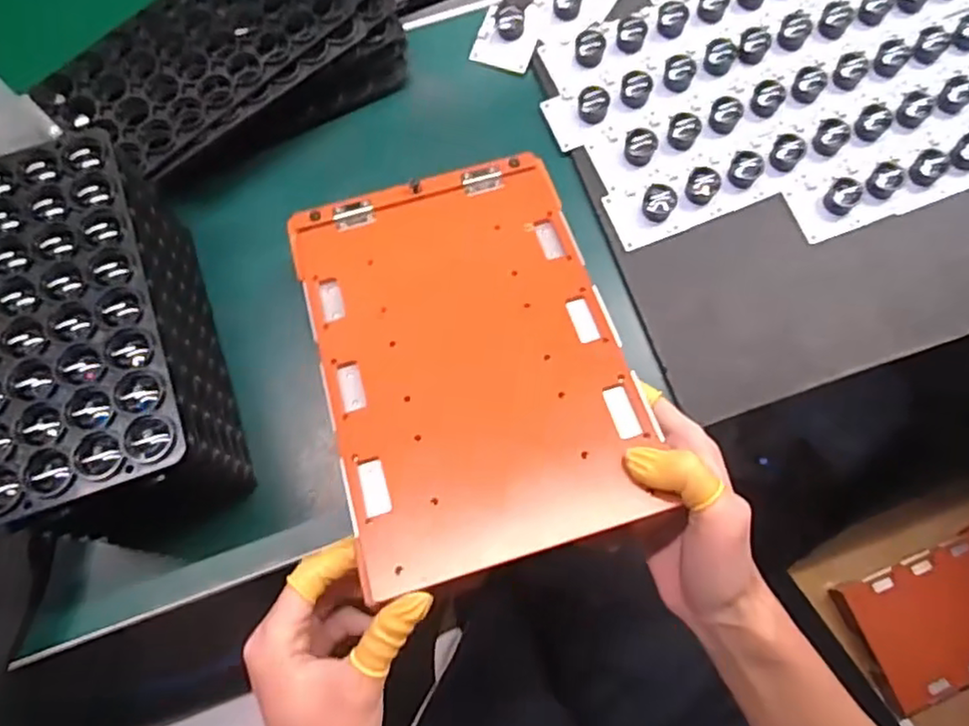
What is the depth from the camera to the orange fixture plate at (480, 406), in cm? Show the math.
Opposite edges: (420, 178), (522, 557)
Real size across the line of sight ≈ 22.2 cm
Apparent size = √((522 − 420)² + (557 − 178)²) = 392 px
Focal length ≈ 660 px
Distance = focal length × real size / apparent size = 660 × 22.2 / 392 = 37.4 cm
